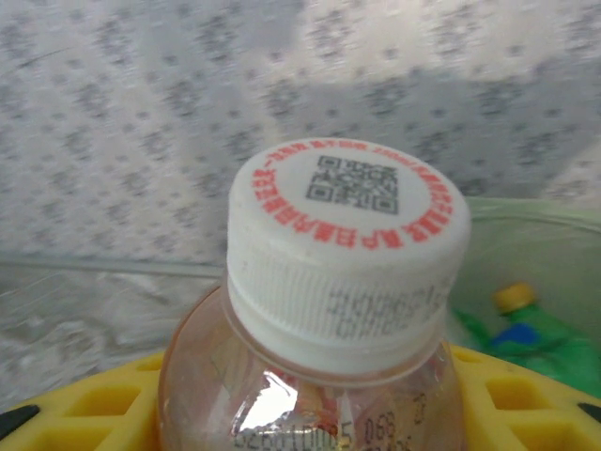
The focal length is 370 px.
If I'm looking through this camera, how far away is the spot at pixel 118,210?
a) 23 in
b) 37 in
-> a)
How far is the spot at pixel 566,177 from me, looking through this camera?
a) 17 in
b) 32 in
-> a)
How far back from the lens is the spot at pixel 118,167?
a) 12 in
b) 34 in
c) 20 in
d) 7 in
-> c)
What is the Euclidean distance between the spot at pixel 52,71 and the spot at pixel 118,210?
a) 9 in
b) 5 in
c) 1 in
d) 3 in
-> a)
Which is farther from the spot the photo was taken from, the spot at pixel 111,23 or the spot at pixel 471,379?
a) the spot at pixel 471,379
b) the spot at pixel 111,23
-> b)
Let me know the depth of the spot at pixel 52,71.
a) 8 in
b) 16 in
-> b)
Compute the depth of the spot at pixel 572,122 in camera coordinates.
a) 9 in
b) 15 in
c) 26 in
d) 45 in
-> b)
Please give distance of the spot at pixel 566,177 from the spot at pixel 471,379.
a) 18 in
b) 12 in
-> a)
